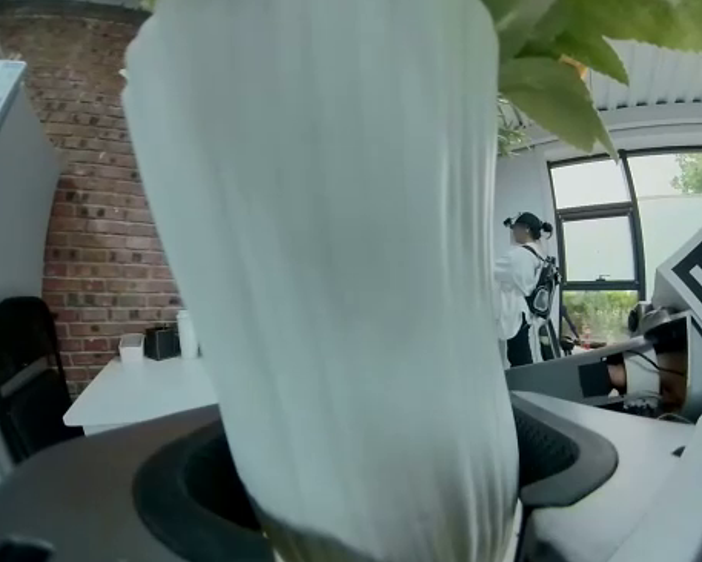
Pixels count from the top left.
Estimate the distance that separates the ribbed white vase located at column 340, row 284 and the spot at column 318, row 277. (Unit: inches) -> Straight line: 0.2 in.
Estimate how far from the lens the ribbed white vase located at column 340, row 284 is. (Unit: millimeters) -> Roughly 56 mm.
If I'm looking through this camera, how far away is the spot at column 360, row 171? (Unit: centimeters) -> That's 5.5 cm.
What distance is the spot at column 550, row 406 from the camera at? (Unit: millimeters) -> It's about 62 mm away.
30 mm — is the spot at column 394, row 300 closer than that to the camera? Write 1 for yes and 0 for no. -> 0
